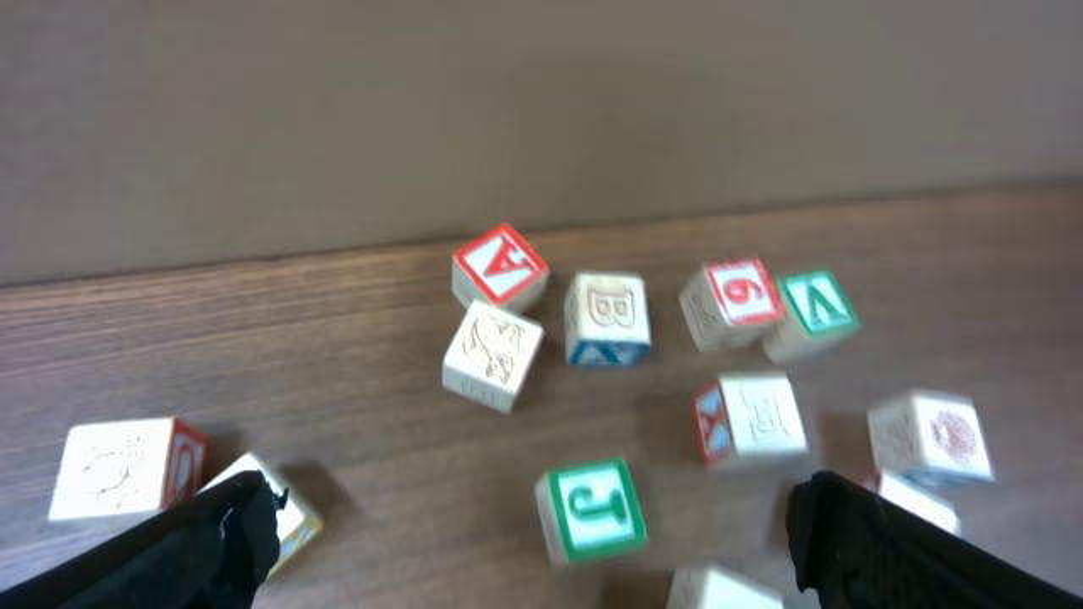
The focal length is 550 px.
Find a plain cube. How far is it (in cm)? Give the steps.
Pixel: (498, 337)
Edges: (472, 398), (508, 314)
Size in pixels = sqrt((508 - 472)**2 + (398 - 314)**2) = 91 px
Physical size ~ 3.7 cm
Depth = focal length * physical size / size in pixels = 550 * 3.7 / 91 = 22.4 cm
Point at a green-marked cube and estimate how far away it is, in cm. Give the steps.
Pixel: (588, 504)
Edges: (580, 465), (601, 558)
Size in pixels = sqrt((601 - 580)**2 + (558 - 465)**2) = 95 px
Physical size ~ 3.1 cm
Depth = focal length * physical size / size in pixels = 550 * 3.1 / 95 = 17.9 cm
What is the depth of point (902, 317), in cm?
28.7
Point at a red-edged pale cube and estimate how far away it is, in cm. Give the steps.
Pixel: (132, 459)
Edges: (122, 422), (130, 513)
Size in pixels = sqrt((130 - 122)**2 + (513 - 422)**2) = 91 px
Physical size ~ 2.9 cm
Depth = focal length * physical size / size in pixels = 550 * 2.9 / 91 = 17.5 cm
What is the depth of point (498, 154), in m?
0.228
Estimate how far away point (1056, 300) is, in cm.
30.9
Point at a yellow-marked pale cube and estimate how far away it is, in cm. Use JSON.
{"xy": [926, 437], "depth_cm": 22.2}
